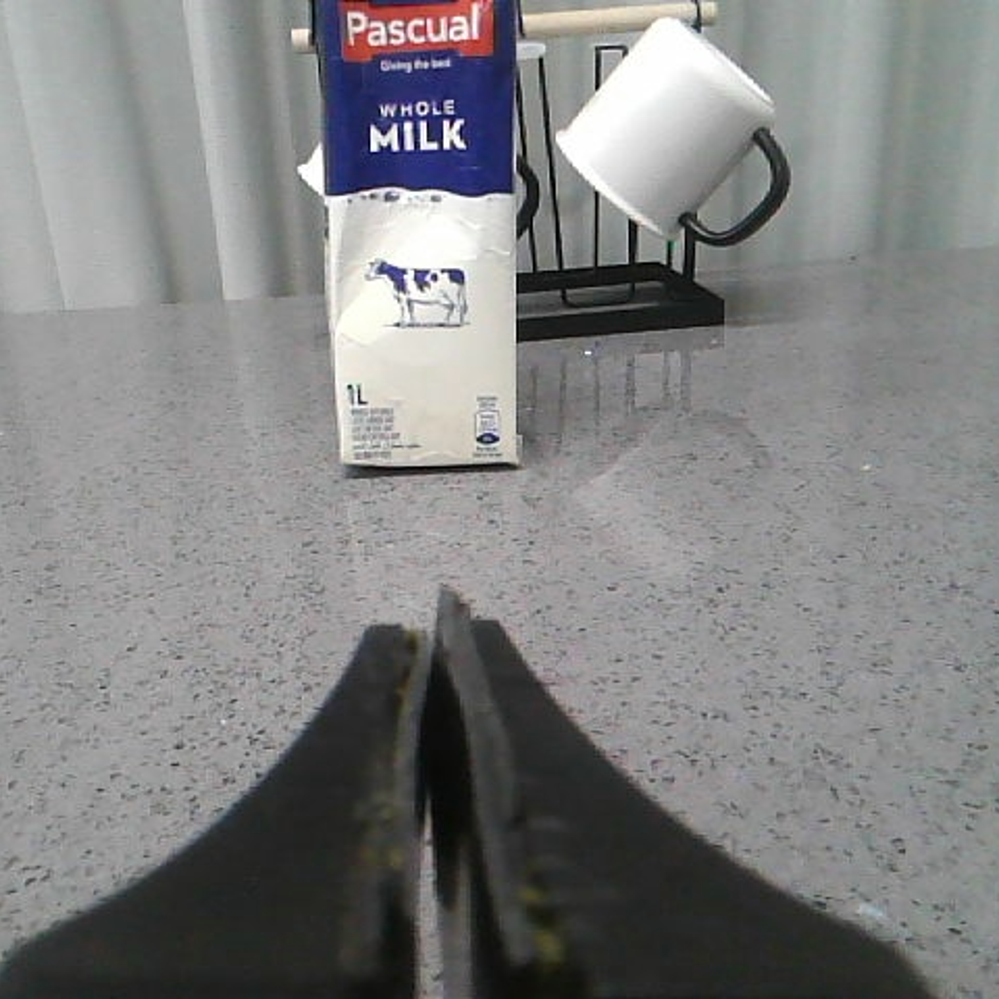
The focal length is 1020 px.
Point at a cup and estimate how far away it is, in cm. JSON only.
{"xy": [673, 119], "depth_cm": 53.6}
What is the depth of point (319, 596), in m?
0.332
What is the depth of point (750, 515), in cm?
36.6
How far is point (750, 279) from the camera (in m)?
0.723
